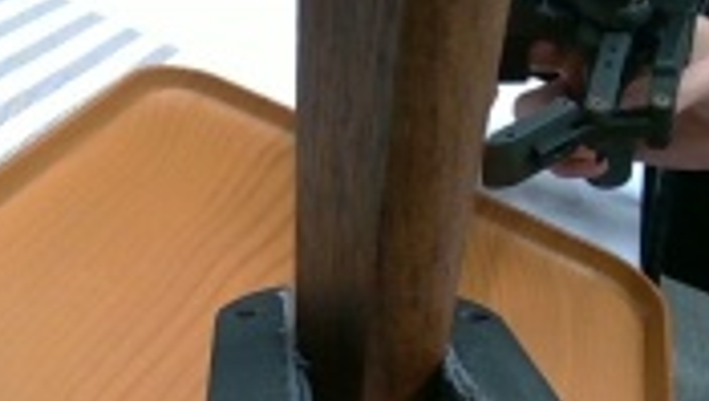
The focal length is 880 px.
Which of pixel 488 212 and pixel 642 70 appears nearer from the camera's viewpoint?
pixel 642 70

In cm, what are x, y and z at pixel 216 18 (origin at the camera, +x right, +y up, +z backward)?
(-8.2, 10.6, -53.0)

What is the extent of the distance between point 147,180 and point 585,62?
0.626ft

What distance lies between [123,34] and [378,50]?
0.429 metres

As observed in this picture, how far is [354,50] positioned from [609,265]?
36.9cm

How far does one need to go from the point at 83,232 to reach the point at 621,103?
214 mm

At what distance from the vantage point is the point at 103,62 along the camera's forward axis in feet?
1.441

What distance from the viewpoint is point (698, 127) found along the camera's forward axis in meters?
0.439

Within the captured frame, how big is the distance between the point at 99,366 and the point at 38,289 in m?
0.039

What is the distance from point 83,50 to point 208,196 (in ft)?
0.424

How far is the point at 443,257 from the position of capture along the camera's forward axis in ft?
0.264

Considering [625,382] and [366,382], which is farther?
[625,382]

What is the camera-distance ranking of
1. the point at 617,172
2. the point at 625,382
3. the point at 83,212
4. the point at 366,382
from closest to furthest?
the point at 366,382 < the point at 83,212 < the point at 625,382 < the point at 617,172

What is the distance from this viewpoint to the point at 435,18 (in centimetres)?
6.8

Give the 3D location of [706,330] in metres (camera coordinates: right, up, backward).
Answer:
(0.662, -0.249, -1.706)

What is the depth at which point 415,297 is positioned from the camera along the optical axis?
8.2 cm

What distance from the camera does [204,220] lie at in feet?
1.155

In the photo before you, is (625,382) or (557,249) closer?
(625,382)

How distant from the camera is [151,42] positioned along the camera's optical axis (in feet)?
1.562

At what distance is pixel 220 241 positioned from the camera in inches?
13.56

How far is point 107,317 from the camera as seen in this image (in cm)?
28.7

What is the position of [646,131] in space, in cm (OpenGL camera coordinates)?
(11.0, 2.5, -35.2)

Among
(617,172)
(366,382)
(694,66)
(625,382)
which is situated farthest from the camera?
(617,172)
